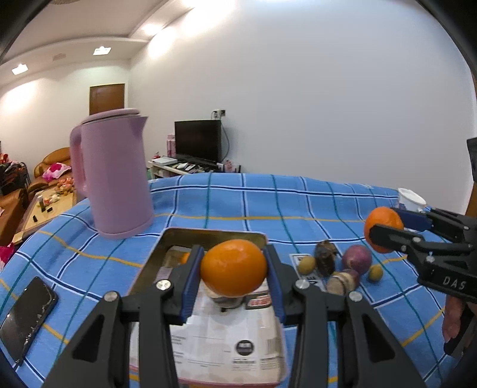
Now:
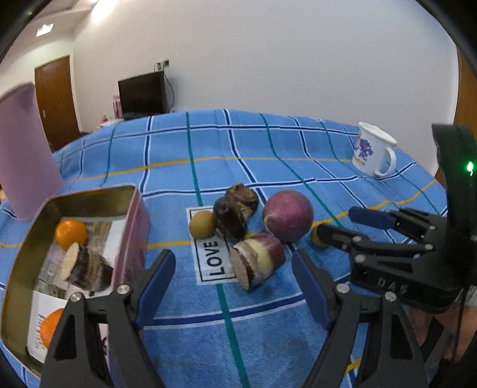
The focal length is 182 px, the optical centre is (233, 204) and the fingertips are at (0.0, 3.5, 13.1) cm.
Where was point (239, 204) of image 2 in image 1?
[330, 253]
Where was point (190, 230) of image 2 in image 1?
[298, 268]
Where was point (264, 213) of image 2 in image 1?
[345, 259]
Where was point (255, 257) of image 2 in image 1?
[347, 282]
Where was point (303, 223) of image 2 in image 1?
[367, 265]
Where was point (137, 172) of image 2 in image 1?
[237, 221]
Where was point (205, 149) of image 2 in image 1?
[289, 209]
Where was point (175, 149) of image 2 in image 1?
[266, 206]
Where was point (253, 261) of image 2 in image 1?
[347, 283]
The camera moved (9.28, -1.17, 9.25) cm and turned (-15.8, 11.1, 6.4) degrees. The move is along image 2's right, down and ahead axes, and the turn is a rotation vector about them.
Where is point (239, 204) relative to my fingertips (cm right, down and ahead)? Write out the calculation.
In image 1: (330, 253)
Lens distortion: too large to triangulate
Depth by eye ≈ 18.0 cm
Right of the camera = (x − centre x) × depth / focal length = (239 − 233) × 18.0 / 182 = 0.6 cm
Down from the camera = (y − centre y) × depth / focal length = (204 − 204) × 18.0 / 182 = 0.0 cm
Offset = (right, down, depth) − fingertips = (0.6, 0.0, 18.0) − (0.0, 3.5, 13.1) = (0.6, -3.5, 4.9) cm
Would closing now pinch that exact spot? no
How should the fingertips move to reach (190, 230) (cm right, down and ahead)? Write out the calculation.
In image 1: (298, 268)
Lens distortion: too large to triangulate
Depth by eye ≈ 17.1 cm
Right of the camera = (x − centre x) × depth / focal length = (190 − 233) × 17.1 / 182 = -4.0 cm
Down from the camera = (y − centre y) × depth / focal length = (230 − 204) × 17.1 / 182 = 2.4 cm
Offset = (right, down, depth) − fingertips = (-4.0, 2.4, 17.1) − (0.0, 3.5, 13.1) = (-4.0, -1.1, 4.0) cm
Would closing now pinch that exact spot? no
